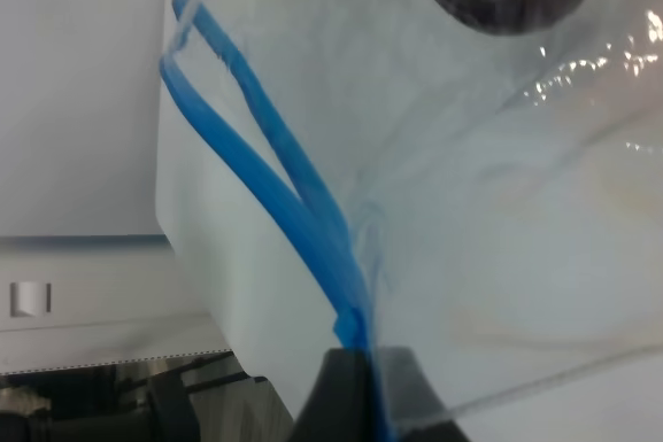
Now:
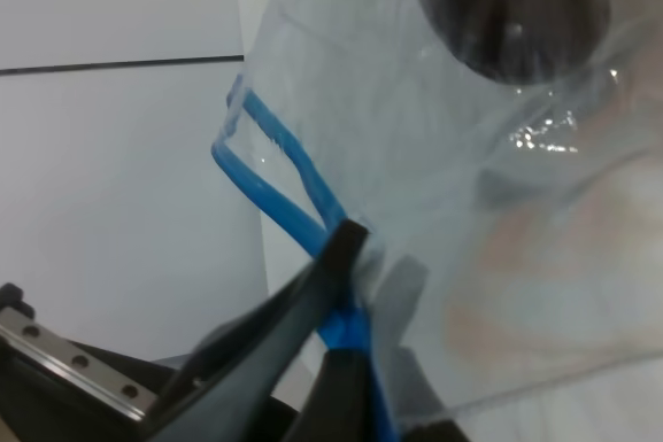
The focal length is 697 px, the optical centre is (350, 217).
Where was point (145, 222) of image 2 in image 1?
[31, 87]
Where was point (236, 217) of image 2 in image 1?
[133, 102]
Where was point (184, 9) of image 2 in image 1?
out of view
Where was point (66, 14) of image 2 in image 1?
out of view
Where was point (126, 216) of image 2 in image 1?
[11, 76]
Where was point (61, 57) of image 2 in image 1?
out of view
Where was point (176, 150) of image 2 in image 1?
[77, 16]
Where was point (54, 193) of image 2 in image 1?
out of view
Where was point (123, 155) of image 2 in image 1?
[17, 8]
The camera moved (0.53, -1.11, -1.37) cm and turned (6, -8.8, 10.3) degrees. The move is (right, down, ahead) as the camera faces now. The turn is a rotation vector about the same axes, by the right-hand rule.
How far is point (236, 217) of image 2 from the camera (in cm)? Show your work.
In image 1: (133, 102)
Lens distortion: small
Without the rotation = (133, 102) rotated by (-6, 8.8, -10.3) degrees = (237, 208)
Parallax in y = 208 − 217 = -9 px, too small to triangulate
Depth ≈ 86.3 cm
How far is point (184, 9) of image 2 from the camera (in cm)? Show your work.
In image 1: out of view, so can't triangulate
Depth ≈ 74.9 cm
